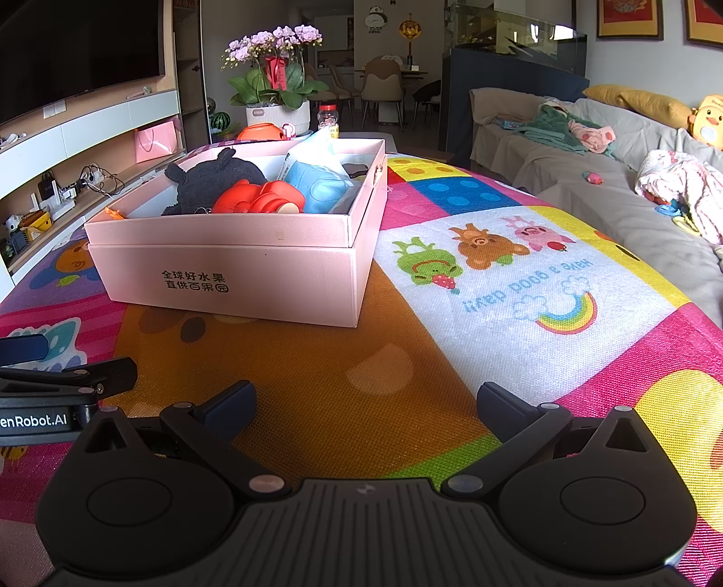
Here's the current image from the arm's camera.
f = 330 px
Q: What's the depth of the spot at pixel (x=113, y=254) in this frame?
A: 0.178 metres
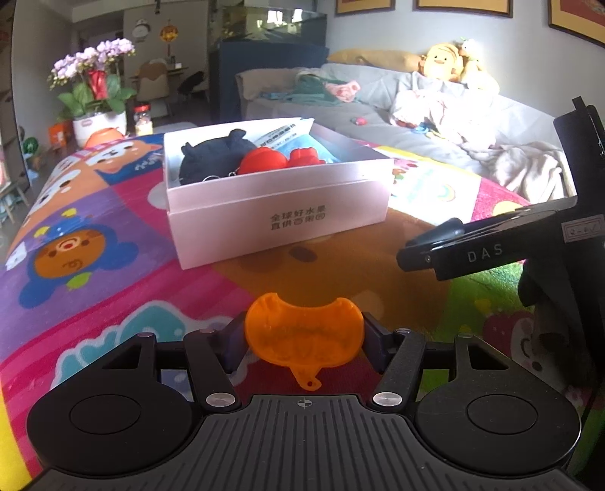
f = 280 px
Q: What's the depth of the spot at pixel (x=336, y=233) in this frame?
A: 0.255 metres
